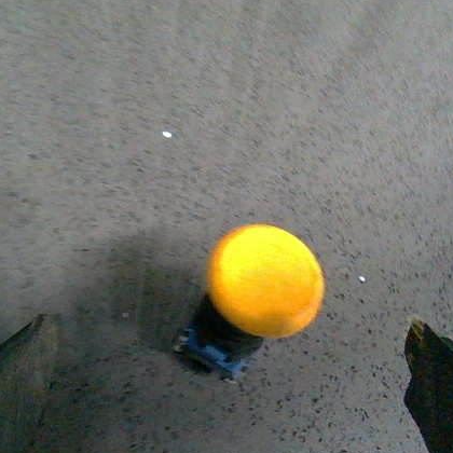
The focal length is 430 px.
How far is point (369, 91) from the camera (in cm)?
32.7
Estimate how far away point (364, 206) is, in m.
0.26
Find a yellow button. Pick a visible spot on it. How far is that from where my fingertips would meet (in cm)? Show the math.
Where the fingertips would meet: at (226, 332), depth ≈ 10.2 cm
Yellow button: at (266, 286), depth ≈ 12.9 cm
Ahead = object depth − fingertip depth = 12.9 − 10.2 = 2.7 cm
Right of the fingertips ≈ 1.5 cm
Down from the fingertips ≈ -0.8 cm
Distance = √(ahead² + right² + down²) = √(2.7² + 1.5² + (-0.8)²) = 3.2 cm
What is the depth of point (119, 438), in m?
0.17
